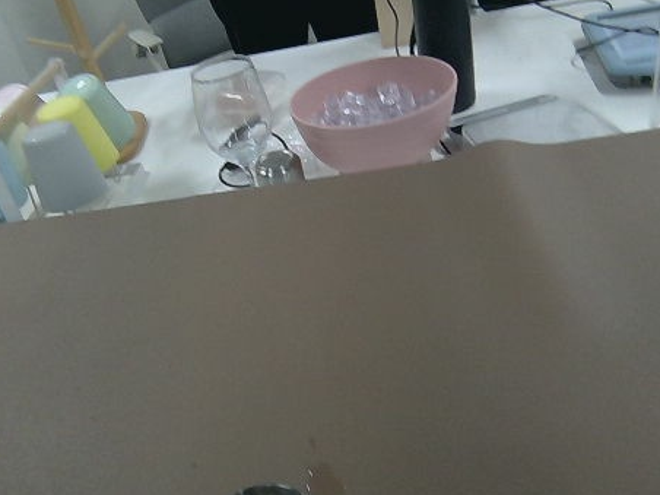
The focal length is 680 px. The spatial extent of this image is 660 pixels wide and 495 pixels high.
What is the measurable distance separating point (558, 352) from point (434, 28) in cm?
56.5

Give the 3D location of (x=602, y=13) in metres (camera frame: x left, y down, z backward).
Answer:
(-0.413, -0.354, -1.053)

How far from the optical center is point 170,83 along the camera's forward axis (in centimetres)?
126.8

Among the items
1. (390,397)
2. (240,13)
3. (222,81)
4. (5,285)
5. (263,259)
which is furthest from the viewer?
(240,13)

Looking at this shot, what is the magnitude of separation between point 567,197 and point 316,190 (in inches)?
8.49

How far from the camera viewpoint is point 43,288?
57.7 centimetres

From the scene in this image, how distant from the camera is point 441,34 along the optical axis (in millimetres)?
864

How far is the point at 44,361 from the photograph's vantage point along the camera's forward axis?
498 mm

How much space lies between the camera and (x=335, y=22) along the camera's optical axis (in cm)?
154.6

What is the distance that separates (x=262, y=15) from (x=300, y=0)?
9.0 centimetres

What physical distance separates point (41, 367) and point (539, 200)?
0.401 meters

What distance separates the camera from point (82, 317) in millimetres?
533

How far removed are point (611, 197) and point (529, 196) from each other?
0.196ft

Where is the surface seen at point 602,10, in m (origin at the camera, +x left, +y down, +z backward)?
(-0.446, -0.388, -1.139)

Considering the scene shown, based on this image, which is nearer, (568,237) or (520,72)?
(568,237)

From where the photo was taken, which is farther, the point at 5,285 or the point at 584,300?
the point at 5,285

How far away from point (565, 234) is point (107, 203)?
0.510m

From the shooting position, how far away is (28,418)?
1.482 feet

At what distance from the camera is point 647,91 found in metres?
0.881

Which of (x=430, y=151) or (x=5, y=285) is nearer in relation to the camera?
(x=5, y=285)

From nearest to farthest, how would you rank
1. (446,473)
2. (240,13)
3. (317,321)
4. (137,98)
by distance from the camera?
1. (446,473)
2. (317,321)
3. (137,98)
4. (240,13)

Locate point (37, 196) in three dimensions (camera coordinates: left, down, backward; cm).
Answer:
(34.0, -5.9, -78.3)

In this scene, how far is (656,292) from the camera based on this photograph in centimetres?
43.6
